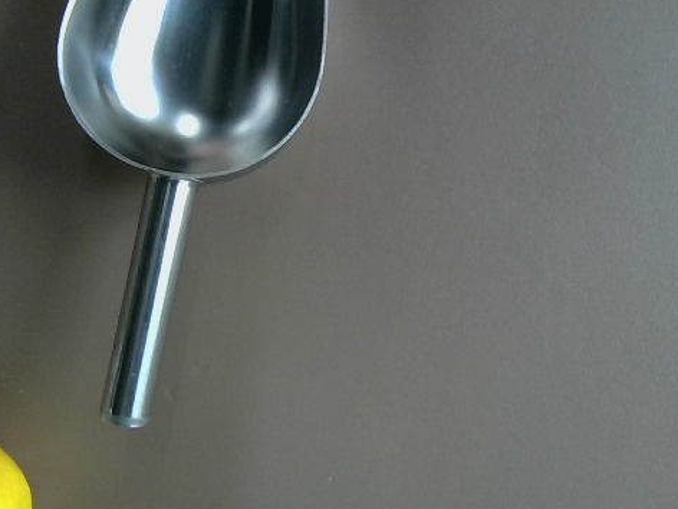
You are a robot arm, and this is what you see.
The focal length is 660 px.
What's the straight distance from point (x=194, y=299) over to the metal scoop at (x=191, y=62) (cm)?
Just about 10.3 cm.
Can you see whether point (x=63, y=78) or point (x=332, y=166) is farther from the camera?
The more distant is point (x=332, y=166).
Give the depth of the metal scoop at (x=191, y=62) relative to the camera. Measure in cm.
27.7 cm or so.
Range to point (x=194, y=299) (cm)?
Estimated at 30.2 cm.
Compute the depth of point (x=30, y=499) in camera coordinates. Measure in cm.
Maybe 31.2 cm.
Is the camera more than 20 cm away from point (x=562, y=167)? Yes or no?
yes
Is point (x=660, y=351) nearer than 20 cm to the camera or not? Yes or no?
no
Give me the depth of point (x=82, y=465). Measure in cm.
Depth: 31.0 cm.
